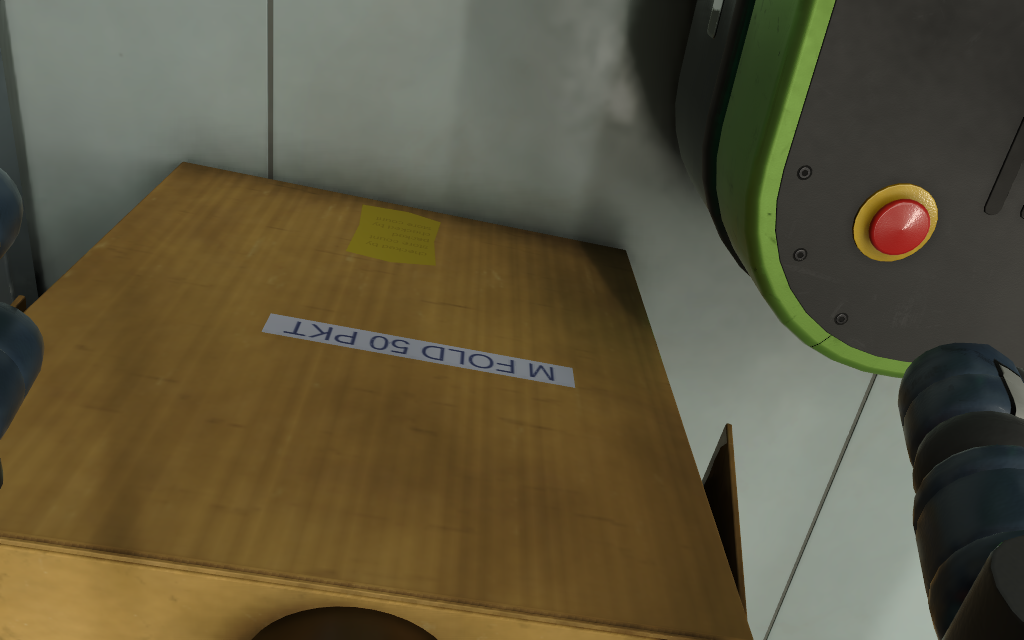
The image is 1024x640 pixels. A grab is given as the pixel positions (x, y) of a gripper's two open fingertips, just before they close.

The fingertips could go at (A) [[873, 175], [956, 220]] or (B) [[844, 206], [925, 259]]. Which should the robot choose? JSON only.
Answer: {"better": "B", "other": "slips"}

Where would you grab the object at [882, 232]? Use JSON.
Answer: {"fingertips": [[856, 257], [934, 186]]}

